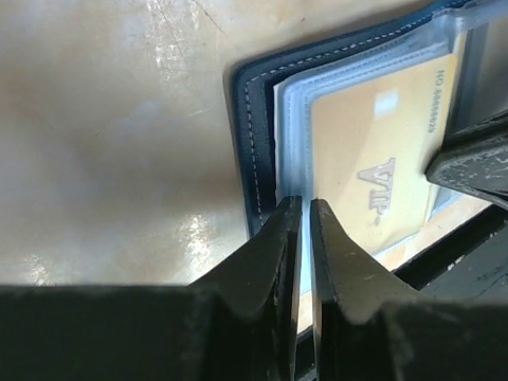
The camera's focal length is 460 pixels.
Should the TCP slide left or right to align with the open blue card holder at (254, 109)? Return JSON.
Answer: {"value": "left"}
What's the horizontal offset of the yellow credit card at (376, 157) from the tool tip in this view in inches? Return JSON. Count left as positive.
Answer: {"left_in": -1}
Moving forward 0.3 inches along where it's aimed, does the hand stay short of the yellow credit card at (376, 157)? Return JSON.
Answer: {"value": true}
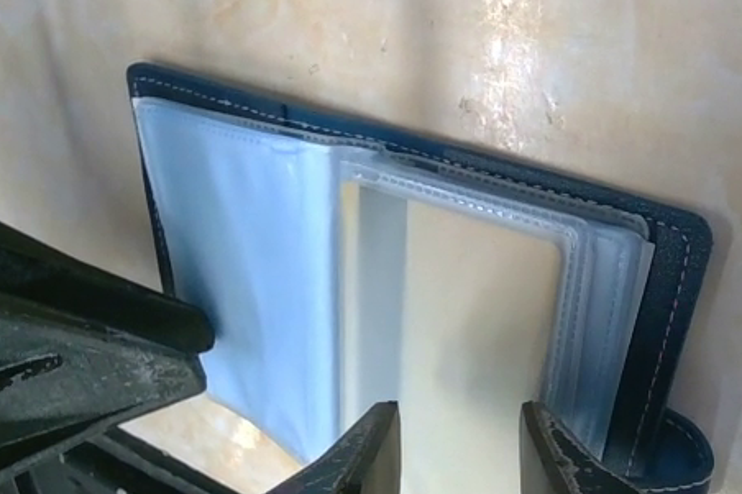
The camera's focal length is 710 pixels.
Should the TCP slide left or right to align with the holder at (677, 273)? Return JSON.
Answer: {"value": "right"}
